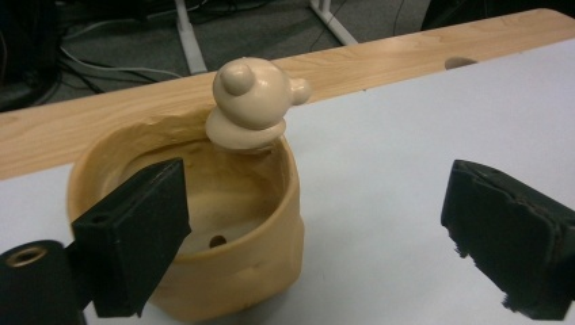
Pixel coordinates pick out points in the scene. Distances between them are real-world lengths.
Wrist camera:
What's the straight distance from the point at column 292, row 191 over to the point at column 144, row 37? about 171.0 centimeters
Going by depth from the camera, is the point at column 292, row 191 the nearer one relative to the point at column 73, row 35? yes
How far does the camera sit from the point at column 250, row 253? about 9.5 centimeters
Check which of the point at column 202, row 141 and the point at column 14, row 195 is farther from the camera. the point at column 14, row 195
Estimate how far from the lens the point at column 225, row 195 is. about 16.0 centimeters
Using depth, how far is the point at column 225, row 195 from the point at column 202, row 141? about 3.8 centimeters
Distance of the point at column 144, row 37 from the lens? about 149.7 centimeters
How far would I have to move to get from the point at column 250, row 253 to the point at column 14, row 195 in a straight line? about 18.0 centimeters
